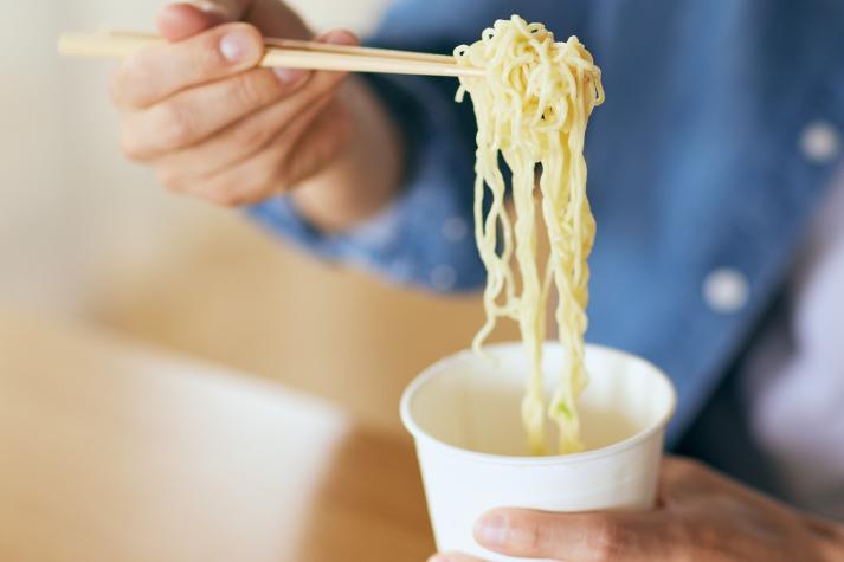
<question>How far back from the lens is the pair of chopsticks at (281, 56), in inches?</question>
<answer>Relative to the camera, the pair of chopsticks at (281, 56) sits at a depth of 25.3 inches.</answer>
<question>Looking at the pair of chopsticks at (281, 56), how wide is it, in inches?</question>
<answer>The pair of chopsticks at (281, 56) has a width of 0.4 inches.</answer>
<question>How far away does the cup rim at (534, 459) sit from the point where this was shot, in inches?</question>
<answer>In this image, the depth of the cup rim at (534, 459) is roughly 22.0 inches.</answer>
